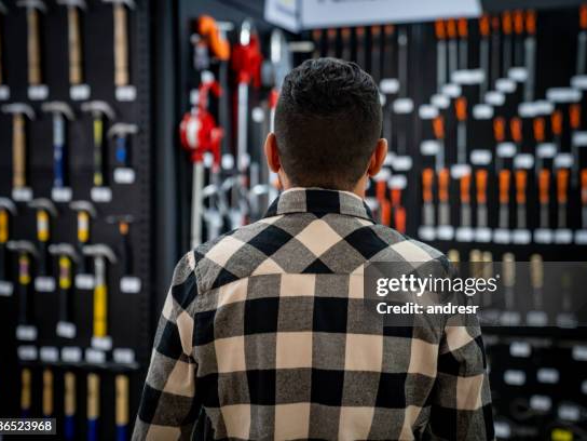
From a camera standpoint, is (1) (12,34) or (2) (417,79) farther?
(2) (417,79)

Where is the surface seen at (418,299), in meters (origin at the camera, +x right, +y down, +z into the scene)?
(0.24, 0.15, 1.24)

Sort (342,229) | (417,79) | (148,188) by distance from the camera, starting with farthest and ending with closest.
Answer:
1. (417,79)
2. (148,188)
3. (342,229)

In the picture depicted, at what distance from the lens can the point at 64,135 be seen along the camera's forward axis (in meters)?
3.43

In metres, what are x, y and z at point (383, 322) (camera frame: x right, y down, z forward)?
(0.17, 0.19, 1.22)

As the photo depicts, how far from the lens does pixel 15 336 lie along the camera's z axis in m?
3.56

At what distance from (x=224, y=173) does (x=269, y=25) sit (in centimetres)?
116

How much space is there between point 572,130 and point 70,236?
10.2 feet

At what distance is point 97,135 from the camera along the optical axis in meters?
3.35

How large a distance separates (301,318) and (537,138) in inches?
136

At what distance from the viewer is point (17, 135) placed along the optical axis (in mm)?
3507

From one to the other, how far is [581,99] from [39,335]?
3.54 meters

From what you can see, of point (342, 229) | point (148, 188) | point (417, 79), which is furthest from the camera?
point (417, 79)

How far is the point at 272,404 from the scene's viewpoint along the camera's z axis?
1.21m

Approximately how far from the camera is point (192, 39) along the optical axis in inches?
136

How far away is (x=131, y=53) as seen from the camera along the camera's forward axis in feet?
10.9

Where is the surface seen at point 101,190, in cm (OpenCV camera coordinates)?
(-98, -15, 336)

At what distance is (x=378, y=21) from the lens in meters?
4.39

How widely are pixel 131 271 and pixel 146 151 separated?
615mm

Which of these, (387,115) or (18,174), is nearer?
(18,174)

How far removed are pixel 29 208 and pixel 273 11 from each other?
6.36ft

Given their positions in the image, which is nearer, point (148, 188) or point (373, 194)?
point (148, 188)

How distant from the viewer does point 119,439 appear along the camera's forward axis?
3.39 m
